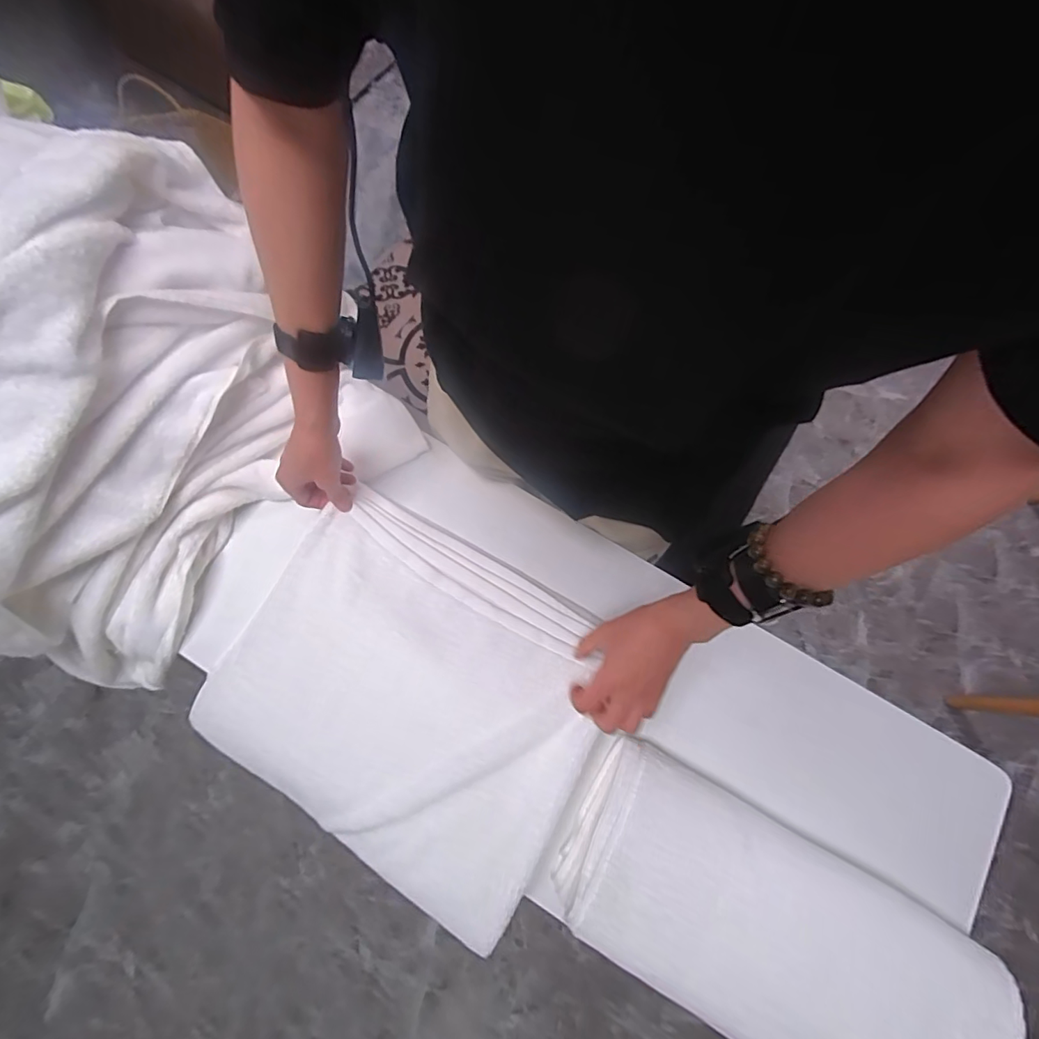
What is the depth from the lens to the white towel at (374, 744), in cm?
56.3
